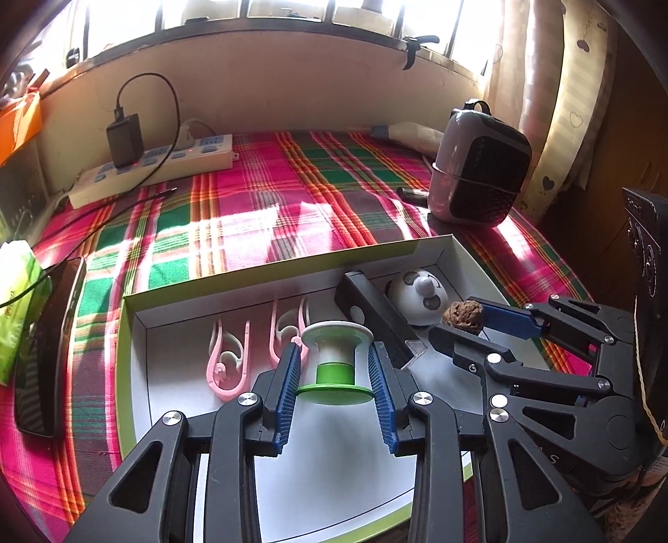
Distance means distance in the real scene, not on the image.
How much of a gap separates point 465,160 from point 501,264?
12.0 centimetres

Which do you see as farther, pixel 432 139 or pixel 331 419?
pixel 432 139

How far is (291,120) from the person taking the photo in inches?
15.03

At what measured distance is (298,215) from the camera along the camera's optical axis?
0.770ft

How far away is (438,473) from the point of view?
46 millimetres

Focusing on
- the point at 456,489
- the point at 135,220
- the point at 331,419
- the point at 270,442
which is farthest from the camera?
the point at 135,220

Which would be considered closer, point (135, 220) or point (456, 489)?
point (456, 489)

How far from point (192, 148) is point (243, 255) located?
208 mm

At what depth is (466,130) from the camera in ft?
0.61

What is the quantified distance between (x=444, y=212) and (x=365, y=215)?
0.287ft

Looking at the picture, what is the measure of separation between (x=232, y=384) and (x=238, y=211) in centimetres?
16.7

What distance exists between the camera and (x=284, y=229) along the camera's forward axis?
0.22 metres

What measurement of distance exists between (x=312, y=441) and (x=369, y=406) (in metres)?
0.04

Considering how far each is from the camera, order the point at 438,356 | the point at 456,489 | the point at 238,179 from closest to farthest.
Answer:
the point at 456,489 → the point at 438,356 → the point at 238,179

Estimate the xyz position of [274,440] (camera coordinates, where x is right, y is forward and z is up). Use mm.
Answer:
(-18, 66, -47)

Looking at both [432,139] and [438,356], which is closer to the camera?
[438,356]

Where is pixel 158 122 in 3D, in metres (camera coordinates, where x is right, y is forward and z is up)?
(-0.281, 0.278, 0.258)

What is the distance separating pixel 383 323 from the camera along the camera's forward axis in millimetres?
139

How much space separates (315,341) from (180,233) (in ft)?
0.56

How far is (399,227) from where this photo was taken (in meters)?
0.25

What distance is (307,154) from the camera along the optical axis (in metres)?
0.34

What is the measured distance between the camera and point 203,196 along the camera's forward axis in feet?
0.77

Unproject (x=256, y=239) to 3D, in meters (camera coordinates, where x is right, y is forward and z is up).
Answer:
(-0.064, 0.205, 0.036)
